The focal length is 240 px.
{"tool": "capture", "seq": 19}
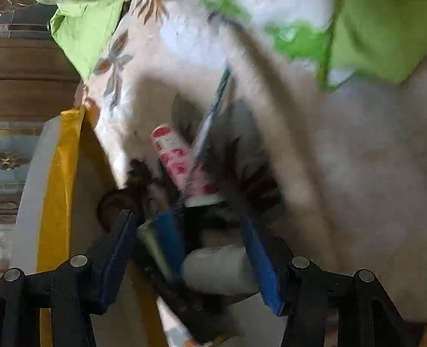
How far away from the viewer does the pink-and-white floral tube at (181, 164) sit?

~17.5 cm

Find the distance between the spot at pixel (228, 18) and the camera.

~13.5 cm

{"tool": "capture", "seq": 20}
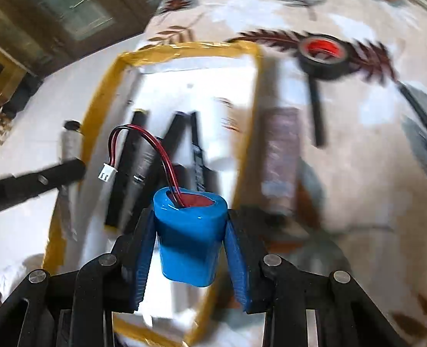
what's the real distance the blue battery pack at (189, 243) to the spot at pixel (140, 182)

~13.9 cm

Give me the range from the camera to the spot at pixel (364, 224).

~15.7 cm

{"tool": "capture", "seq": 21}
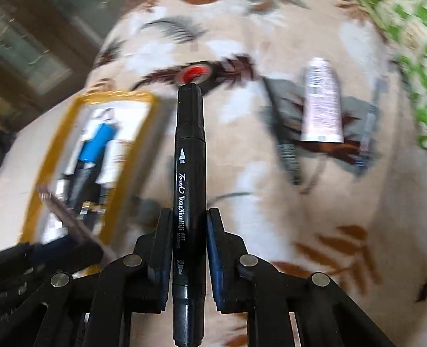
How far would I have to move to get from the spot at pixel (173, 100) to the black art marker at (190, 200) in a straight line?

~24.0 cm

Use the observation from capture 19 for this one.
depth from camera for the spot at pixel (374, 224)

~9.1 cm

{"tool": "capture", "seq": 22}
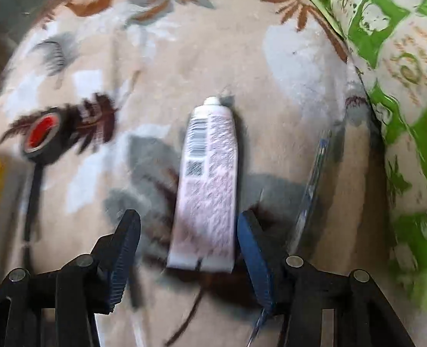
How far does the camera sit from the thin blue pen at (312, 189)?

~12.7 cm

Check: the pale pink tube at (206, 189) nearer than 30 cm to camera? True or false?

true

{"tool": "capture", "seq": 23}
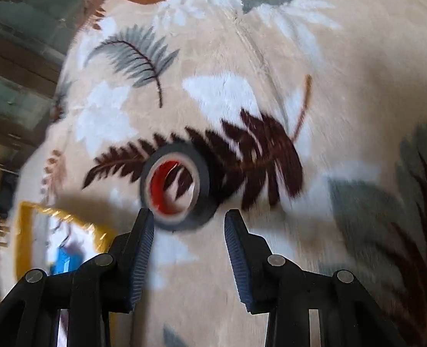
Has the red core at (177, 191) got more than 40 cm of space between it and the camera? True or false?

false

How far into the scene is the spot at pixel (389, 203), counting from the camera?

~9.9 cm

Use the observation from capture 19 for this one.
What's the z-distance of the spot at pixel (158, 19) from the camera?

~21.2 cm

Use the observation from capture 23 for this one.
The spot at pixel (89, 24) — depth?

~35.2 cm

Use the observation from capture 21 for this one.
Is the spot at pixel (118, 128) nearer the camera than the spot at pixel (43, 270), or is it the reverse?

the spot at pixel (43, 270)

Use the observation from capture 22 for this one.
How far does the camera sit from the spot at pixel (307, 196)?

~12.7 cm

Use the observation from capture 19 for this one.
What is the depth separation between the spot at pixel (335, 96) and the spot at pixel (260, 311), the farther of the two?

~4.4 cm

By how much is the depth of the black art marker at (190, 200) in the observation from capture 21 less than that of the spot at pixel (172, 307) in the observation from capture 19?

8.2 cm

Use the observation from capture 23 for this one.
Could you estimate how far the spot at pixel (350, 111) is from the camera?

~11.4 cm

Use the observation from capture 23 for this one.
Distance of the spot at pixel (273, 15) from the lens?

~13.7 cm

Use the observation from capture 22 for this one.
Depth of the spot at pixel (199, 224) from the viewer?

~13.1 cm

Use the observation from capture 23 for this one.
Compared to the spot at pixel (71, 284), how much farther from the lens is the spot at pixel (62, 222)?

~17.0 cm

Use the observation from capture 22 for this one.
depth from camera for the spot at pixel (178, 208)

~13.6 cm

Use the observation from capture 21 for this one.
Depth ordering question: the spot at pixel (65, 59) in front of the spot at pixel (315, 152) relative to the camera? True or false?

false

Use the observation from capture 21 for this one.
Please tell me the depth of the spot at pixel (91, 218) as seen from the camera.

~27.7 cm

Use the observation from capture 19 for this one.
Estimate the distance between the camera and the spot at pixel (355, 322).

~5.4 cm

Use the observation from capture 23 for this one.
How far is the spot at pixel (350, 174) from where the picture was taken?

~11.2 cm

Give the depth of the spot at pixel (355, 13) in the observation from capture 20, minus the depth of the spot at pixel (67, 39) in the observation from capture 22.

-6.3 cm

